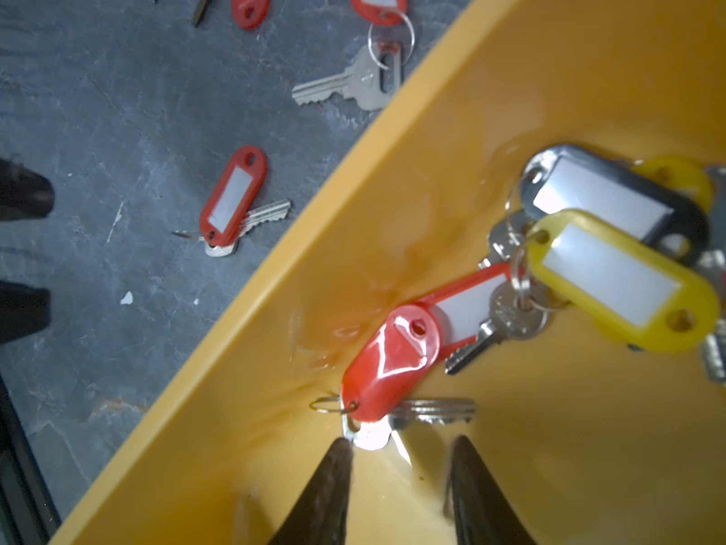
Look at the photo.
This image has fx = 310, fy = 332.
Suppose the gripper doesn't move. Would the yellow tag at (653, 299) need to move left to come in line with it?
Yes
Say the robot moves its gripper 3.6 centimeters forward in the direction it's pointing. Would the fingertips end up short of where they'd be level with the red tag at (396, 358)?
No
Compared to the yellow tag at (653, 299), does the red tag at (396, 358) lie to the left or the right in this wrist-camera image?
left
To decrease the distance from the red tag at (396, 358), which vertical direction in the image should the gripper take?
up
